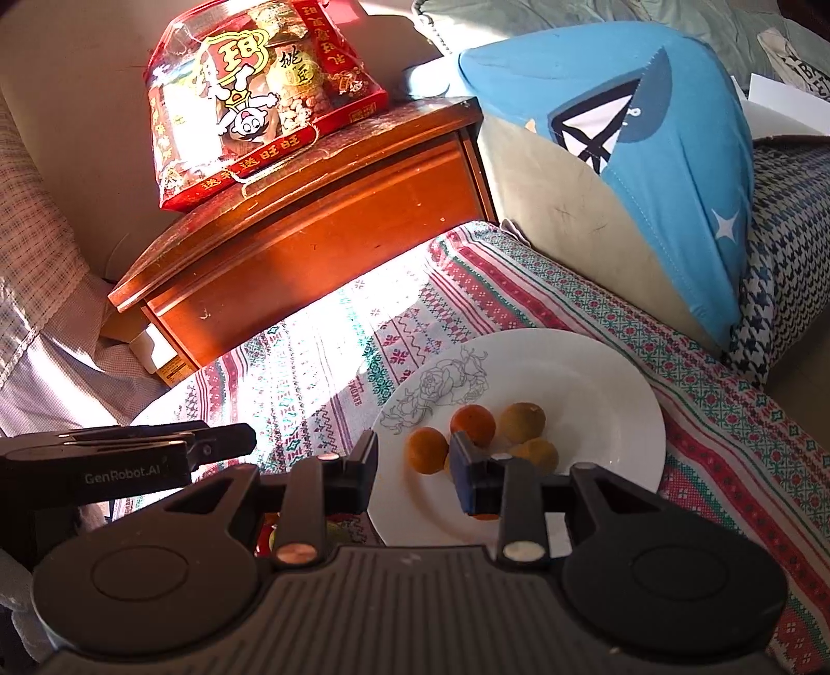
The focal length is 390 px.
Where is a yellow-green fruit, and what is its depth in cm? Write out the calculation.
Location: (523, 420)
Endpoints: (498, 422), (545, 422)
Apparent size = 545 − 498 = 47 px
Real size ≈ 3.0 cm
Distance = focal length × real size ÷ apparent size = 390 × 3.0 ÷ 47 = 24.9 cm
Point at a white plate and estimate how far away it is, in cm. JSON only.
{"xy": [603, 413], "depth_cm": 22.8}
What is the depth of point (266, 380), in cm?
39.8
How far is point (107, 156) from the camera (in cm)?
55.3
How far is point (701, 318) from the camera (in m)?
0.221
